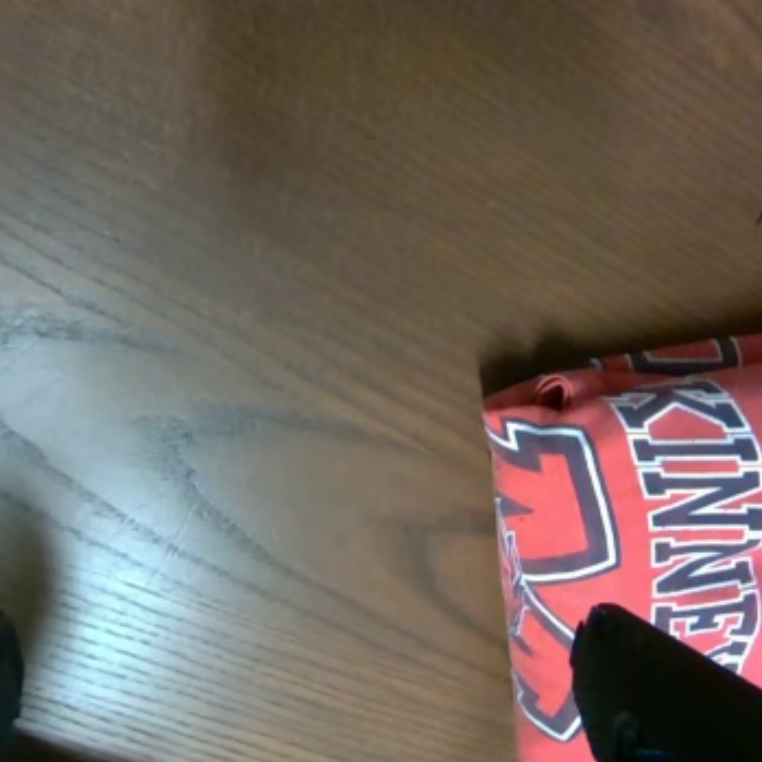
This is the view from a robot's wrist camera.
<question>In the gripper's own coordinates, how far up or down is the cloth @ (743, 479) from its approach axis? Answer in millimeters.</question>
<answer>Shift 61 mm down.</answer>
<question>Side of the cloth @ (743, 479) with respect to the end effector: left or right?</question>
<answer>My answer: right.</answer>
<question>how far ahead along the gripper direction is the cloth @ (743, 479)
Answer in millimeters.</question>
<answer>Roughly 135 mm ahead of the tips.</answer>
